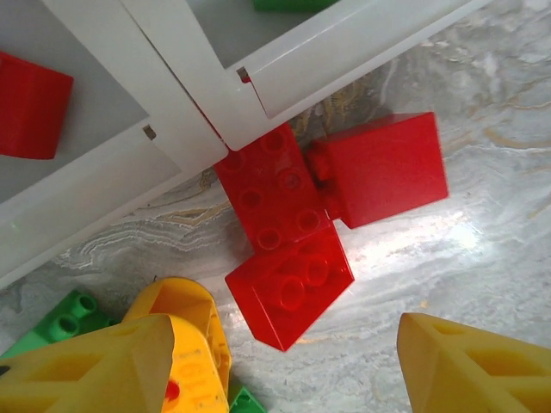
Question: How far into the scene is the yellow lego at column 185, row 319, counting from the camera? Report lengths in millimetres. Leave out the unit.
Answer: 123

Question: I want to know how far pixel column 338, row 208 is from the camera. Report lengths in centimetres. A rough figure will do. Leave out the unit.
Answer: 12

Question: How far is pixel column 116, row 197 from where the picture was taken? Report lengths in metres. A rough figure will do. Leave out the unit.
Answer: 0.10

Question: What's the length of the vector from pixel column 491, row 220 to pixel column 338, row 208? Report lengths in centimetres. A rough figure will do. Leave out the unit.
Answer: 9

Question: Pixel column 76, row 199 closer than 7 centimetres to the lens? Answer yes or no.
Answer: No

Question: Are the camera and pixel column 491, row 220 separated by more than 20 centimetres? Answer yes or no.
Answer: No

